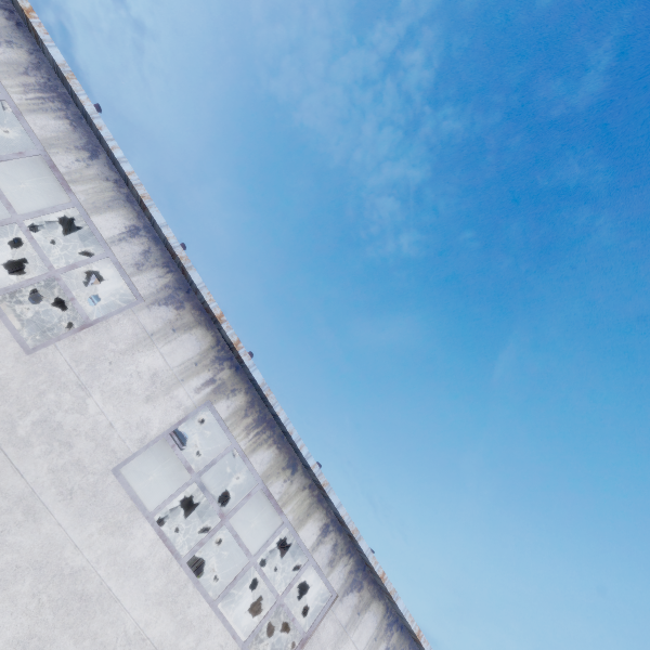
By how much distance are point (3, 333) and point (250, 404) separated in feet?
15.0

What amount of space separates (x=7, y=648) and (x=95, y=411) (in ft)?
11.2

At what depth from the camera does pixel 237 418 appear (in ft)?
24.9

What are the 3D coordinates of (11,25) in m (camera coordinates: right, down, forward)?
(-6.07, -5.77, 6.54)

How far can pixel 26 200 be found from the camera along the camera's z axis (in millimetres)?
16390

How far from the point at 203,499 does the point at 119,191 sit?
17.7m

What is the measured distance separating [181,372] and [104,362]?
138cm

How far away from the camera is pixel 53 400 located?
19.0 feet

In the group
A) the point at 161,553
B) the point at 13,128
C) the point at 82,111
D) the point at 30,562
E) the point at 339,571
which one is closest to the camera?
the point at 30,562

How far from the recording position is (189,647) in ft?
20.4

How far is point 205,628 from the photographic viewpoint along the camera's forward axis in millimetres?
6414

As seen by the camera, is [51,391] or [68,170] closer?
[51,391]

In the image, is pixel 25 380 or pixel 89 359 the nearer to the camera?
pixel 25 380

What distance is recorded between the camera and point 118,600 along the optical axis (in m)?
5.75

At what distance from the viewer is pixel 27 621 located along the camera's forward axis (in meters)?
5.08

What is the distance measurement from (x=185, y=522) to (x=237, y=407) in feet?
58.5

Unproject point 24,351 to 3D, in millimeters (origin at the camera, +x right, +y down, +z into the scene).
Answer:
(-5111, 450, 5728)

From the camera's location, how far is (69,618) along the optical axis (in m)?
5.35

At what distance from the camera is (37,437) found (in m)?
5.56

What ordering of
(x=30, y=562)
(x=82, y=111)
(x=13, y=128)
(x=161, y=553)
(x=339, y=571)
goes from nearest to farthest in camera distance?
(x=30, y=562)
(x=161, y=553)
(x=82, y=111)
(x=339, y=571)
(x=13, y=128)

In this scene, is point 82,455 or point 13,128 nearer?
point 82,455

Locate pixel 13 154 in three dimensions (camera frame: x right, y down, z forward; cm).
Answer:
(-572, -312, 620)

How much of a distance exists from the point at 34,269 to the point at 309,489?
20.3m
